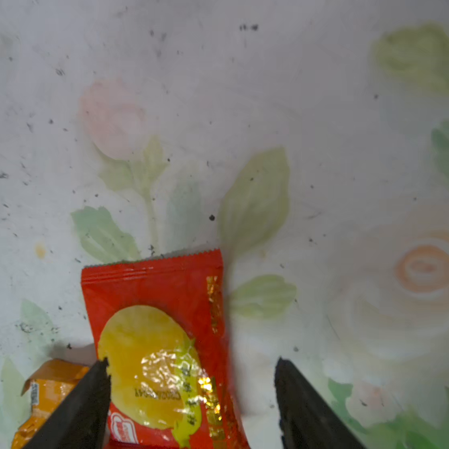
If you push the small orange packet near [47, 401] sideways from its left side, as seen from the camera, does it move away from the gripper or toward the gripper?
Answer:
Toward the gripper
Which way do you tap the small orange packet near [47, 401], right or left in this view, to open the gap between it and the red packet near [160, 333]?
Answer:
Left
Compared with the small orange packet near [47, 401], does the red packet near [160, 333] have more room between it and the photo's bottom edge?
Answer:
Yes
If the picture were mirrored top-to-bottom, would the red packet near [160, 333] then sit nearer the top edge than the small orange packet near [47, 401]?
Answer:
No
